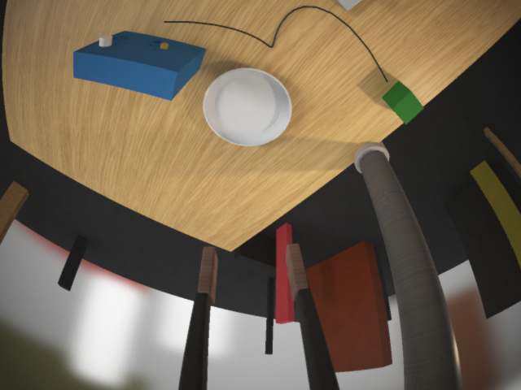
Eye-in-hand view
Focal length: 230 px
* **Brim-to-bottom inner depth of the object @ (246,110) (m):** 0.02
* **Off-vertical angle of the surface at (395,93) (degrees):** 0
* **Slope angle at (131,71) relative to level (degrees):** 0
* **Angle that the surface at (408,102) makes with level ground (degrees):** 0
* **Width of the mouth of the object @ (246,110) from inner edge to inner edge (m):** 0.17
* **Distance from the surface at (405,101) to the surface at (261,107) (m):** 0.28
